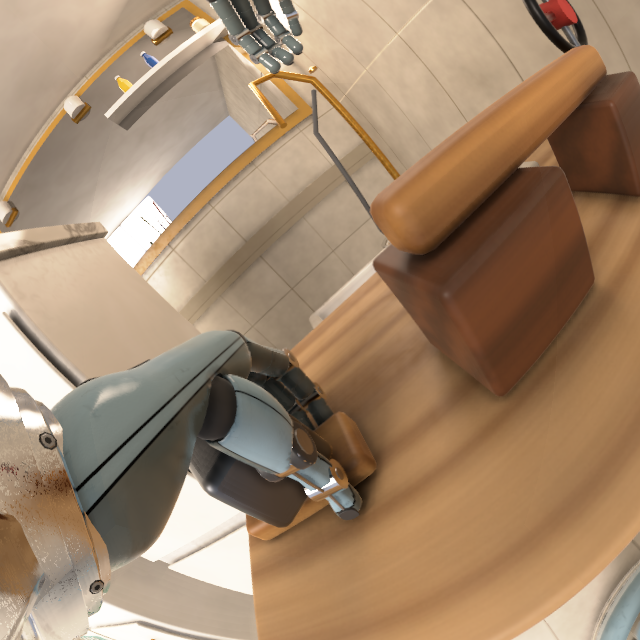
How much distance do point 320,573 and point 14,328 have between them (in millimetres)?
501

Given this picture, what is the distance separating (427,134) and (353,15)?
0.549 m

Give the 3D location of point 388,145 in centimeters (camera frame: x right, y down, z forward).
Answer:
(33.8, -86.1, 129.6)

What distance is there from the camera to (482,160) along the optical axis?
0.115 m

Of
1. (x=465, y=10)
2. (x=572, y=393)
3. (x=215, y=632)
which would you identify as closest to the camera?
(x=572, y=393)

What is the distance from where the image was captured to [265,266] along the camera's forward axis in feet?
5.054

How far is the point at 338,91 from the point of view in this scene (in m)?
1.186

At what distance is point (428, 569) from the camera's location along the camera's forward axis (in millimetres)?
97

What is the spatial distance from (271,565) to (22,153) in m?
2.224

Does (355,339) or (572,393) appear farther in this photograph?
(355,339)

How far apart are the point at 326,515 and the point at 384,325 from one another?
0.169 m

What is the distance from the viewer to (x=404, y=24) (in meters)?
0.564

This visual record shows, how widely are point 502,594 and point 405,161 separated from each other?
5.098 ft

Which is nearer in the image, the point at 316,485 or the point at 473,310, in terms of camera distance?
the point at 473,310

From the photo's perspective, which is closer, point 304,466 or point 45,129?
point 304,466

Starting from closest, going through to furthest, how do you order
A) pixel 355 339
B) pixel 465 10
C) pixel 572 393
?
pixel 572 393 < pixel 355 339 < pixel 465 10

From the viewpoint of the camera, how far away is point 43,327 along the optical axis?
0.331 metres

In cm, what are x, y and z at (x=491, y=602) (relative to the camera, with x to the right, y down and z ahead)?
(6.7, 11.1, 6.7)

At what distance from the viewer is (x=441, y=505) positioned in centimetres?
11.9

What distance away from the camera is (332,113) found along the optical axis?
1.335 metres

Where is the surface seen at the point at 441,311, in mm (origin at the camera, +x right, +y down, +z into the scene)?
(51, -4, 120)

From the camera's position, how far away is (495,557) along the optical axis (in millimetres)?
82

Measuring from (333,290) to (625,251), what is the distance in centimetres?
154.9
